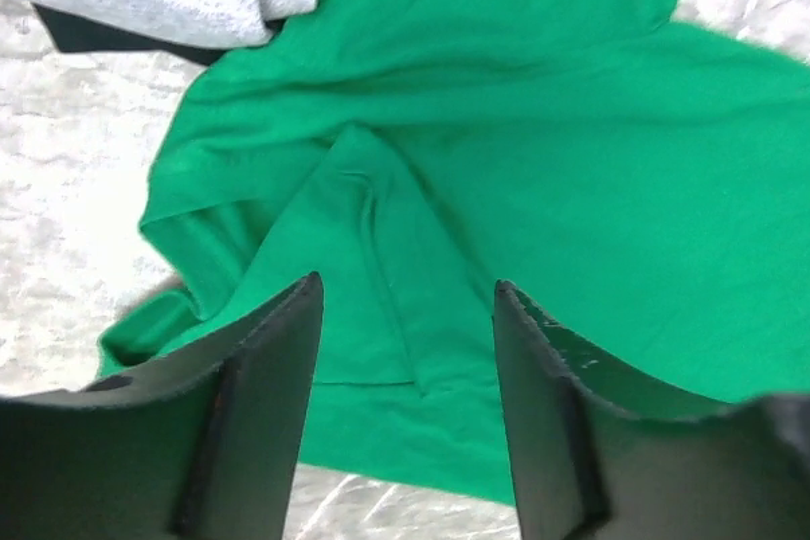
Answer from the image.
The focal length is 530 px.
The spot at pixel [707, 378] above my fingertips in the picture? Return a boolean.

false

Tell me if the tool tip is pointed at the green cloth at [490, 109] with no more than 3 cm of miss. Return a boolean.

false

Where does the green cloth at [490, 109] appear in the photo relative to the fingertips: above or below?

above

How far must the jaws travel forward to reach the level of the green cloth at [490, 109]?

12.6 cm

